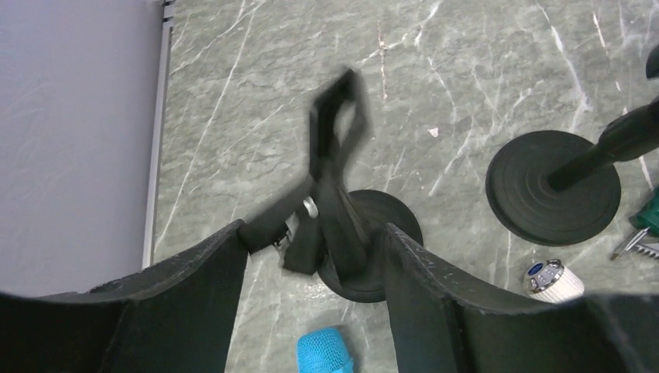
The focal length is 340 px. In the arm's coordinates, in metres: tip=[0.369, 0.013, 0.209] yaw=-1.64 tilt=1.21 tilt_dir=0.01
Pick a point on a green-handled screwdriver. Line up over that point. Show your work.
Green-handled screwdriver: pixel (643, 221)
Going straight down, the gripper lands at: (317, 230)
Error right in the image ~ 0.240 m
Error up in the image ~ 0.033 m
Image right, in the arm's axes = (cos(yaw), sin(yaw)) = (cos(-1.64), sin(-1.64)) = (-0.069, -0.998)
Image up, in the arm's axes = (-sin(yaw), cos(yaw)) = (0.998, -0.069)
Move = error right * image right + error up * image up = 0.240 * (-0.069, -0.998) + 0.033 * (0.998, -0.069) = (0.016, -0.242) m
Goal = tip + move = (0.369, 0.013) + (0.016, -0.242) = (0.385, -0.229) m
Distance to move = sqrt(0.016**2 + (-0.242)**2) = 0.243 m
Lined up before moving (within 0.02 m)? 0.243 >= 0.02, so no
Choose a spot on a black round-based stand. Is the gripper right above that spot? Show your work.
Black round-based stand: pixel (556, 217)
Going straight down, the gripper lands at: (317, 230)
Error right in the image ~ 0.176 m
Error up in the image ~ 0.038 m
Image right, in the arm's axes = (cos(yaw), sin(yaw)) = (cos(-1.64), sin(-1.64)) = (-0.069, -0.998)
Image up, in the arm's axes = (-sin(yaw), cos(yaw)) = (0.998, -0.069)
Move = error right * image right + error up * image up = 0.176 * (-0.069, -0.998) + 0.038 * (0.998, -0.069) = (0.026, -0.178) m
Goal = tip + move = (0.369, 0.013) + (0.026, -0.178) = (0.395, -0.165) m
Distance to move = sqrt(0.026**2 + (-0.178)**2) = 0.180 m
Lined up (within 0.02 m)? 0.180 >= 0.02, so no
